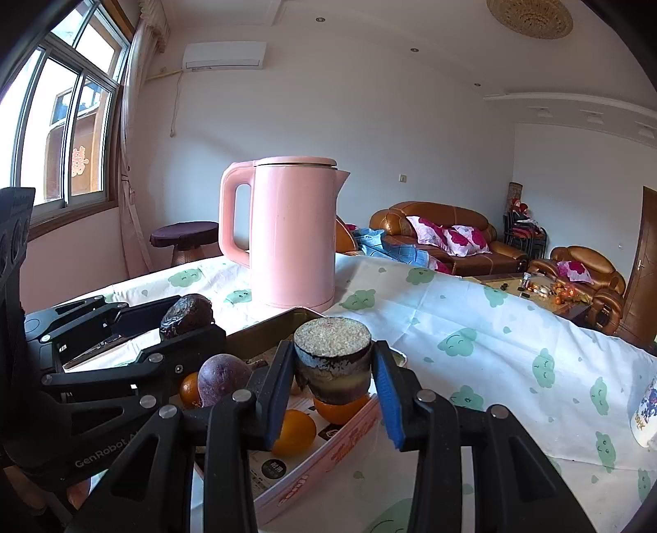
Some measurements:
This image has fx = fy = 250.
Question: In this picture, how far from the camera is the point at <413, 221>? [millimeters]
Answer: That's 2429 millimeters.

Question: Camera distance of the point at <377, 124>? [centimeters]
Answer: The camera is 237.4 centimeters from the point at <377, 124>.

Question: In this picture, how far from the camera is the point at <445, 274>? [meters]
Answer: Estimated at 0.402 meters.

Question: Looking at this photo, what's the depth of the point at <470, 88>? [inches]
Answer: About 98.3 inches.

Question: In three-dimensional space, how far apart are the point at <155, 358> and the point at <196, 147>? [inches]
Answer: Estimated: 97.5 inches.

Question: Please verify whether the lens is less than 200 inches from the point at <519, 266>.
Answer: yes

